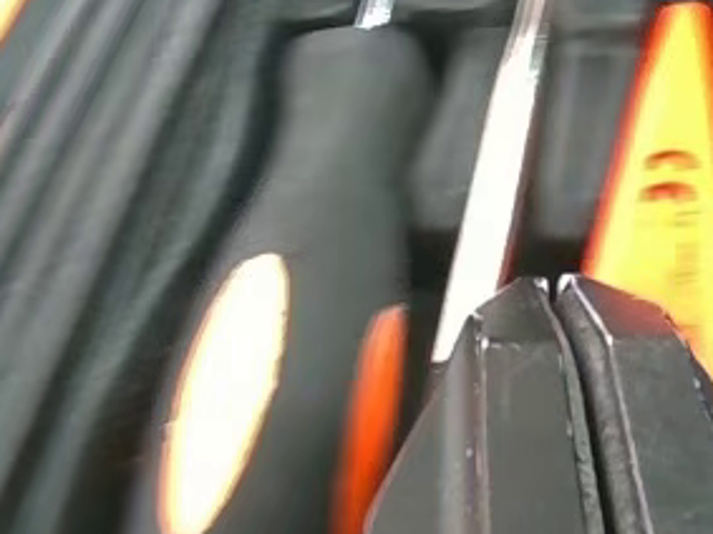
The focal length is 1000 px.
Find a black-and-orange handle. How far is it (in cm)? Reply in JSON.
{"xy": [275, 434], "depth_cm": 9.5}
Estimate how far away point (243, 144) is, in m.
0.123
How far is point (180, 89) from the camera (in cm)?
12.1
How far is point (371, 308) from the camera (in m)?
0.107
